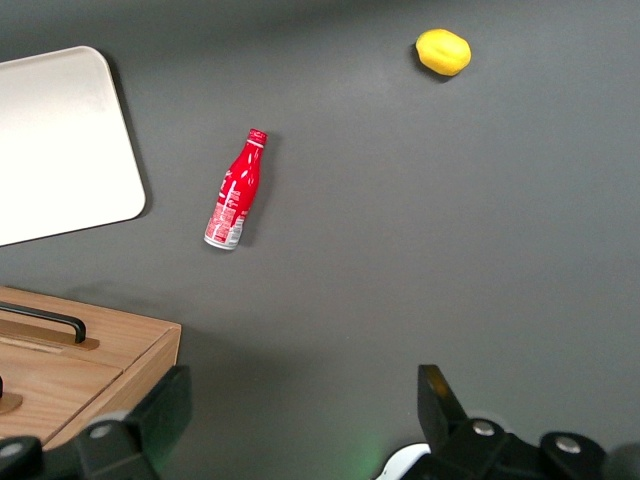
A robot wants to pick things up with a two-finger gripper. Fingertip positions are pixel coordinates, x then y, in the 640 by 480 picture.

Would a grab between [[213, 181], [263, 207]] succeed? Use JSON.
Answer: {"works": true}

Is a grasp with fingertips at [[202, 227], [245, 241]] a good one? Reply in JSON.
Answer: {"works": false, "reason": "off_balance"}

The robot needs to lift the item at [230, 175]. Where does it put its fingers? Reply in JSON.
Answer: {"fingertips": [[219, 180], [261, 197]]}

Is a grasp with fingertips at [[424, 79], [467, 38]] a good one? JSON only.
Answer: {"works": true}

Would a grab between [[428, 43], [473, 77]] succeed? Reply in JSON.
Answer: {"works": false, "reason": "finger_hits_object"}

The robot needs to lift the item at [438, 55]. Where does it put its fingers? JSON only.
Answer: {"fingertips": [[439, 26], [448, 83]]}

